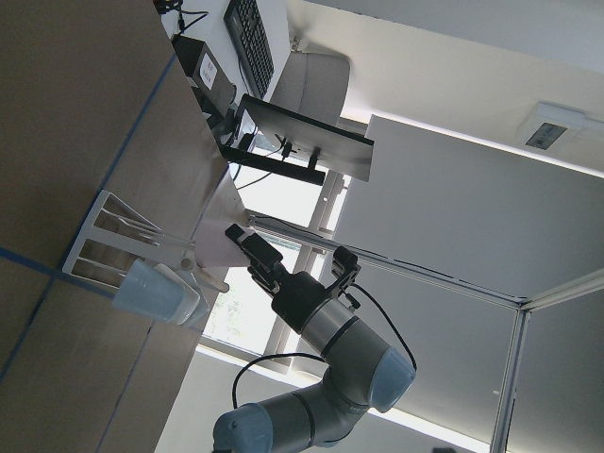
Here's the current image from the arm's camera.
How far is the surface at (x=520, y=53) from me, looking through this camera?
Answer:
About 203cm.
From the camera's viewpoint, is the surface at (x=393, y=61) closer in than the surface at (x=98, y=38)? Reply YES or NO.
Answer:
NO.
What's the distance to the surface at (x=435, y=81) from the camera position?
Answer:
About 238cm.
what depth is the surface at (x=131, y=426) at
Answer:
About 103cm.
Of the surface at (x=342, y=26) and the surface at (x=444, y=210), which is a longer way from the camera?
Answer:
The surface at (x=444, y=210).
